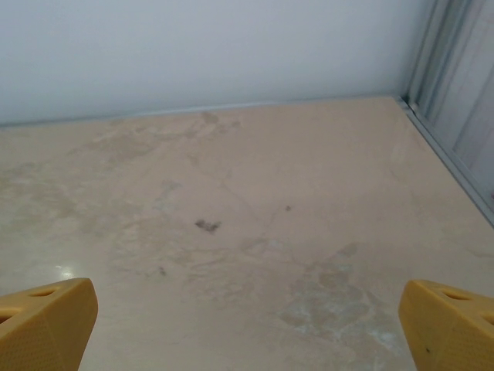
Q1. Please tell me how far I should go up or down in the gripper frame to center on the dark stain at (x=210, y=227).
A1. 139mm down

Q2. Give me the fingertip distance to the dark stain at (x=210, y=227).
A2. 275mm

